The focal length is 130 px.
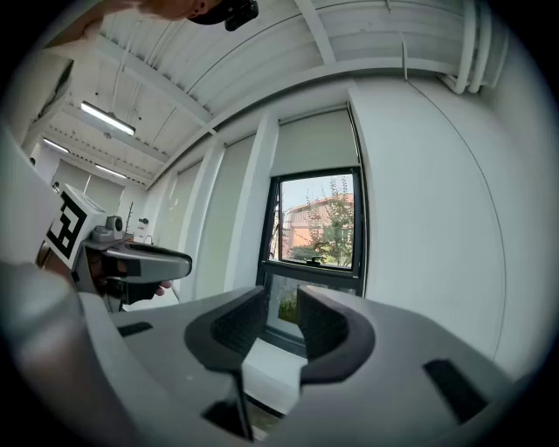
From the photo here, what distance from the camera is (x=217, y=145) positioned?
160.9cm

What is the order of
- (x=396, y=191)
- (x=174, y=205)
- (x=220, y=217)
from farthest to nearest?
(x=174, y=205)
(x=220, y=217)
(x=396, y=191)

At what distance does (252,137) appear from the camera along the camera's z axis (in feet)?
4.737

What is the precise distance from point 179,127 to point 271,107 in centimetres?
171.1

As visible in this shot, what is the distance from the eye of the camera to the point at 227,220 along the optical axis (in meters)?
1.259

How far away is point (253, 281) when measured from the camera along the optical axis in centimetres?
94.4

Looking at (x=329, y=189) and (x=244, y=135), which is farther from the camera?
(x=244, y=135)

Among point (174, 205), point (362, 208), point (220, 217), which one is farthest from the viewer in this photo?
point (174, 205)

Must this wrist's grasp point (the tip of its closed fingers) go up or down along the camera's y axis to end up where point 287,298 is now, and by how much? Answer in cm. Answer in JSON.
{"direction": "down", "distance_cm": 73.4}

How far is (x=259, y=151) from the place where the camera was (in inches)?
38.80

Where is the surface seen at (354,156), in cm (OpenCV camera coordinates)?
(53.2, -46.0, 81.4)

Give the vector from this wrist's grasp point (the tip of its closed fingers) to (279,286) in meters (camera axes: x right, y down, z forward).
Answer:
(0.009, 0.552, 1.030)

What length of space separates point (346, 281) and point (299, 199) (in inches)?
29.71

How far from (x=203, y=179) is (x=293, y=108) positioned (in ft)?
4.259

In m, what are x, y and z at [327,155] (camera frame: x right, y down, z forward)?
(0.362, -0.499, 0.916)

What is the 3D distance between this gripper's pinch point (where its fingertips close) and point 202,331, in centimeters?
7.4

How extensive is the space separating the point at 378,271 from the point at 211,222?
59.34 inches

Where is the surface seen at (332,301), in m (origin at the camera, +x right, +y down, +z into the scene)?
(0.033, 0.050, 0.072)

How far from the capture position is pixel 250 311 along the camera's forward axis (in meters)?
0.074

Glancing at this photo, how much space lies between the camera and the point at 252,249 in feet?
3.098

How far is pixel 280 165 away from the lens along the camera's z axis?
1102mm

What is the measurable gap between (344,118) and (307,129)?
35.0 cm

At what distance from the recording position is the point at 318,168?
36.37 inches

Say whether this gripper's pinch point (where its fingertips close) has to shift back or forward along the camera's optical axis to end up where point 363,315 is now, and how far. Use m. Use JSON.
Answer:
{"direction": "back", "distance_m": 0.055}

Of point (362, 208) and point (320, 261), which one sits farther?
point (320, 261)

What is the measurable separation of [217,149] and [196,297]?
1904 millimetres

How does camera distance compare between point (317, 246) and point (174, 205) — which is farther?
point (174, 205)
